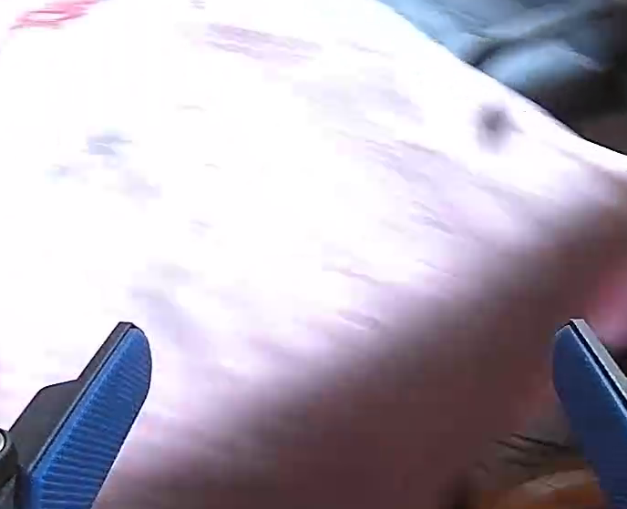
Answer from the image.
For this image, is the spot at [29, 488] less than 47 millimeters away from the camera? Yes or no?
No.

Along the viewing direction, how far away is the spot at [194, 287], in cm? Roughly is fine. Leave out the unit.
19

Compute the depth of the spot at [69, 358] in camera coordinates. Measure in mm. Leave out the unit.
180

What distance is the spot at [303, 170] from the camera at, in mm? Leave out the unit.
223

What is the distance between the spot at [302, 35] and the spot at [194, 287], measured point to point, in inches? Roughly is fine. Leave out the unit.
6

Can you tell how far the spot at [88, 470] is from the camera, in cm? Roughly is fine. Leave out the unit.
9

